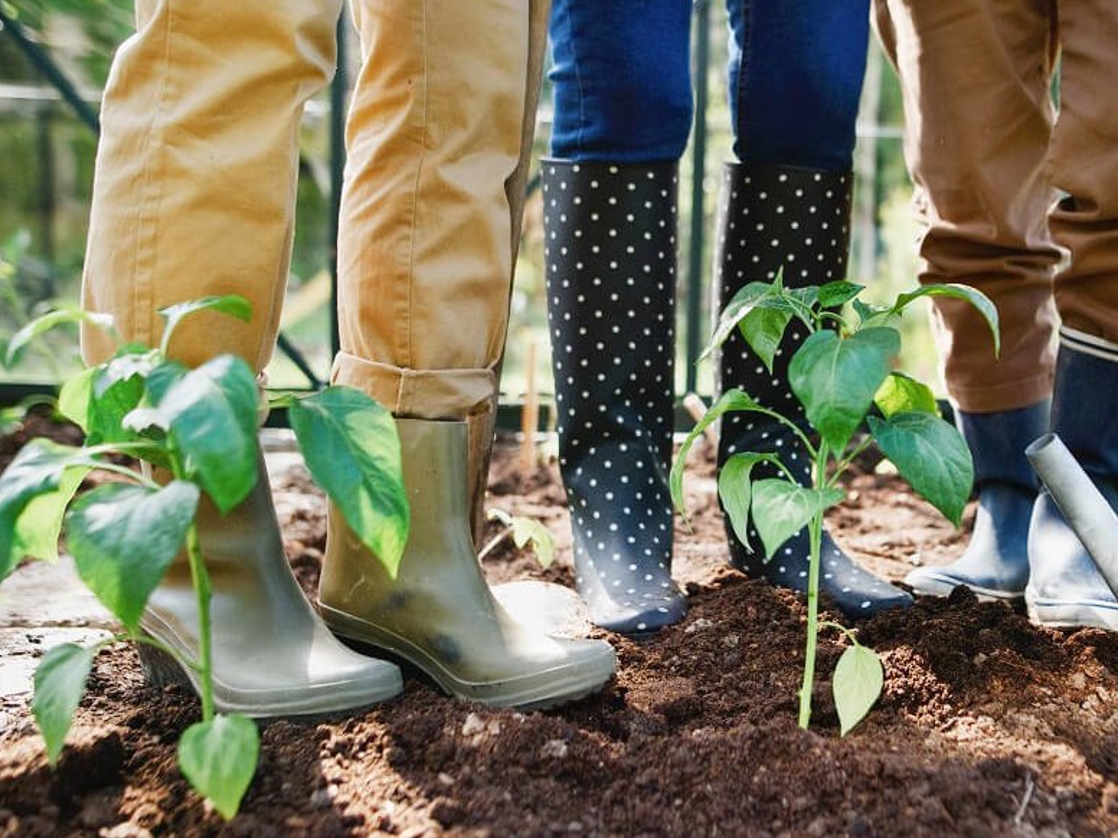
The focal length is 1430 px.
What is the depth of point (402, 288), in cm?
93.7
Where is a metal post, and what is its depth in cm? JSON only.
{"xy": [696, 167], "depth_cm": 207.7}
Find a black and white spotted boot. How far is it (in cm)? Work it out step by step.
Location: (614, 379)
Edges: (604, 164), (631, 634)
Span in the image = sqrt((631 - 604)^2 + (634 - 164)^2) = 471 px
Actual span: about 38.6 cm
Distance from the camera = focal length * actual span / span in the image = 1430 * 38.6 / 471 = 117.2 cm
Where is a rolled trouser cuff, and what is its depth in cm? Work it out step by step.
Location: (417, 388)
Edges: (330, 375), (494, 395)
Span in the image = sqrt((494 - 330)^2 + (395 - 375)^2) = 165 px
Actual span: about 10.9 cm
Distance from the camera = focal length * actual span / span in the image = 1430 * 10.9 / 165 = 94.5 cm
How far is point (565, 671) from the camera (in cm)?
93.3
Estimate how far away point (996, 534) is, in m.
1.226
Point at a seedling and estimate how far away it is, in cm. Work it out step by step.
Location: (157, 504)
Edges: (48, 759), (251, 307)
Span in the image = sqrt((251 - 48)^2 + (759 - 307)^2) = 495 px
Actual span: about 25.3 cm
Distance from the camera = focal length * actual span / span in the image = 1430 * 25.3 / 495 = 73.1 cm
